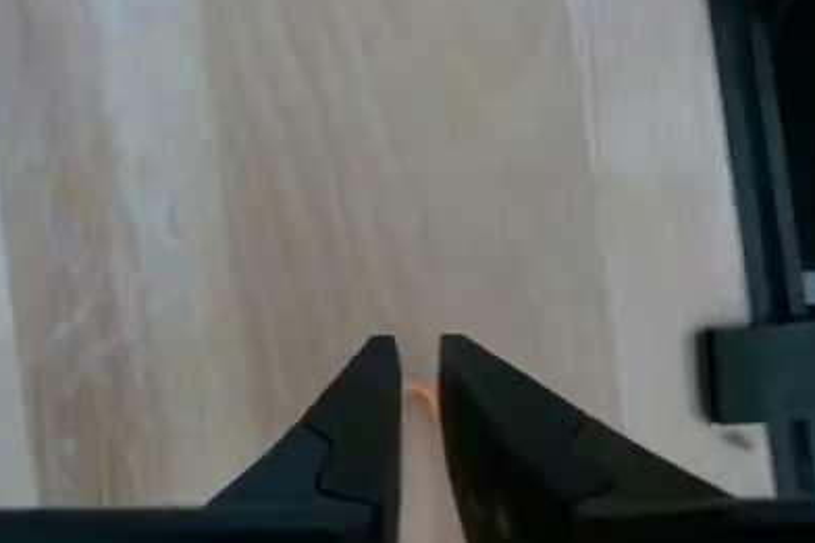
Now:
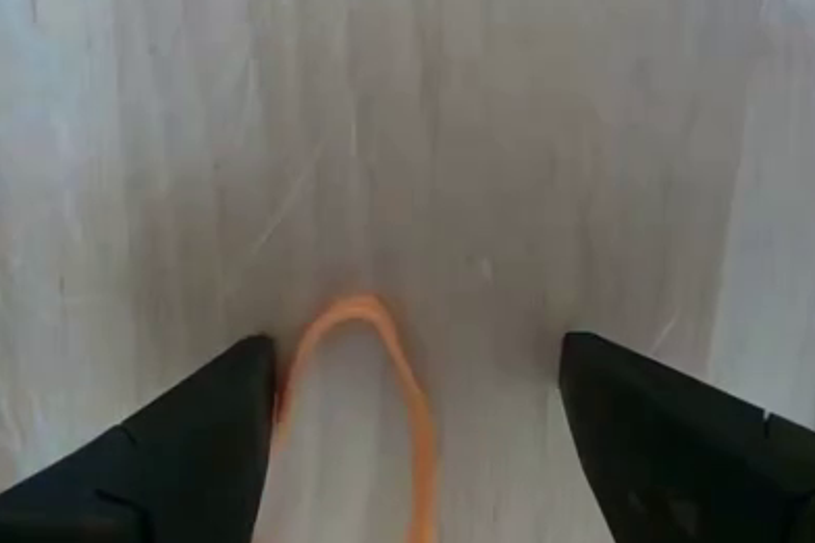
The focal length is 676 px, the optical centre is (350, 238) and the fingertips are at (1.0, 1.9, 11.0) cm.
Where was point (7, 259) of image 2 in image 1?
[160, 403]
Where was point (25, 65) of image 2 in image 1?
[170, 265]
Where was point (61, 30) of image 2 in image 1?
[193, 235]
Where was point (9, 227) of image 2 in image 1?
[161, 375]
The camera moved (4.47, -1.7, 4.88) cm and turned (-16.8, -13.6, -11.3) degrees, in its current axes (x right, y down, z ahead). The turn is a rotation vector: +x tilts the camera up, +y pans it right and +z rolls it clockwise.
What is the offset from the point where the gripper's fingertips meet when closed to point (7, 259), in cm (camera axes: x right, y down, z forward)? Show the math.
In image 1: (160, 403)
Lens distortion: small
Without the rotation = (160, 403) rotated by (16.8, 13.6, 11.3) degrees = (320, 177)
Disparity in x = 320 - 7 = 313 px
Pixels from centre = 320 - 350 = -30 px
Depth = (focal length × move right - pixels from centre × move ahead) / disparity = (676 × 4.47 - (-30) × 4.88) / 313 = (3021.72 - (-146.4)) / 313 = 3168.12 / 313 = 10.1 cm
Right of the camera = (x - centre x) × depth / focal length = (7 - 350) × 10.1 / 676 = -5.1 cm
Down from the camera = (y - centre y) × depth / focal length = (259 - 238) × 10.1 / 676 = 0.3 cm
From the fingertips = (right, down, depth) - fingertips = (-5.1, 0.3, 10.1) - (1.0, 1.9, 11.0) = (-6.1, -1.6, -0.9) cm
Would the fingertips close on that exact spot? no
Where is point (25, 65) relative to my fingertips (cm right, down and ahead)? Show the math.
In image 1: (170, 265)
Lens distortion: small
Without the rotation = (170, 265) rotated by (16.8, 13.6, 11.3) degrees = (349, 45)
Disparity in x = 349 - 25 = 324 px
Pixels from centre = 349 - 350 = -1 px
Depth = (focal length × move right - pixels from centre × move ahead) / disparity = (676 × 4.47 - (-1) × 4.88) / 324 = (3021.72 - (-4.88)) / 324 = 3026.6 / 324 = 9.3 cm
Right of the camera = (x - centre x) × depth / focal length = (25 - 350) × 9.3 / 676 = -4.5 cm
Down from the camera = (y - centre y) × depth / focal length = (65 - 238) × 9.3 / 676 = -2.4 cm
From the fingertips = (right, down, depth) - fingertips = (-4.5, -2.4, 9.3) - (1.0, 1.9, 11.0) = (-5.5, -4.3, -1.7) cm
Would the fingertips close on that exact spot? no
